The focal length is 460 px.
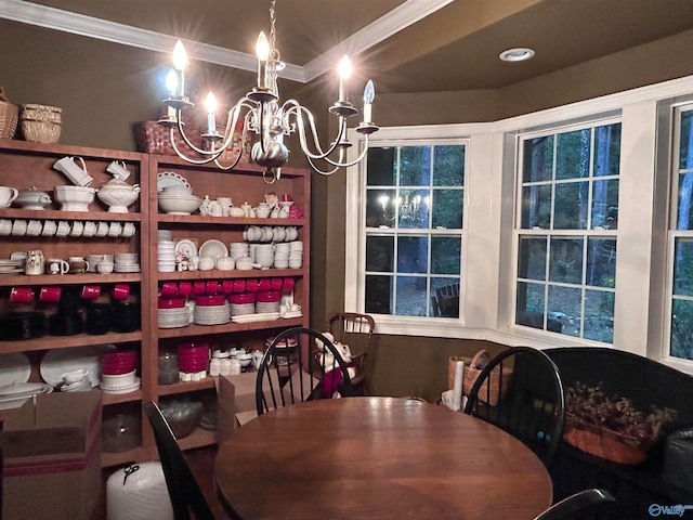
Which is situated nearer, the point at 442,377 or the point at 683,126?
the point at 683,126

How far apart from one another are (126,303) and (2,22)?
1.65 meters

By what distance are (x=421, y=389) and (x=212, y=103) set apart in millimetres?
2325

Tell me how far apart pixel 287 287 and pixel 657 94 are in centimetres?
237

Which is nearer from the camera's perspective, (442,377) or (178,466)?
(178,466)

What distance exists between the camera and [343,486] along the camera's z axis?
1.19 metres

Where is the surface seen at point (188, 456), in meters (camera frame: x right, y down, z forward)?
(-0.99, 1.24, 2.89)

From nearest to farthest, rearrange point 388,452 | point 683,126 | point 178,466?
point 178,466 < point 388,452 < point 683,126

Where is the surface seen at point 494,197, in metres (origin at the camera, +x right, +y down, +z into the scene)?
(0.96, -0.40, 2.98)

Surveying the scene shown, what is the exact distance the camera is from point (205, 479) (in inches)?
104

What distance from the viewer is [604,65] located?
2418 mm

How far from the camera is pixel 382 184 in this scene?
327 centimetres

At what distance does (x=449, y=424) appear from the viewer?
5.33 ft

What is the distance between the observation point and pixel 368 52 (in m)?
2.79

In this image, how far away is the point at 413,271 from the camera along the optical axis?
128 inches

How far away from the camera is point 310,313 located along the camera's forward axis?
3.46 meters

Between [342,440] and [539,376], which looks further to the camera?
[539,376]

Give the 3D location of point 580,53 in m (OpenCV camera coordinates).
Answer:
(1.22, -1.07, 2.38)

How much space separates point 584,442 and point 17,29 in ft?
11.8

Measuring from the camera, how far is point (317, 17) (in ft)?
8.43

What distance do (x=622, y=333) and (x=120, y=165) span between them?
2.96 meters

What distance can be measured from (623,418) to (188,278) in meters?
2.42

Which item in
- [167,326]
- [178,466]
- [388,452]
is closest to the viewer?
[178,466]
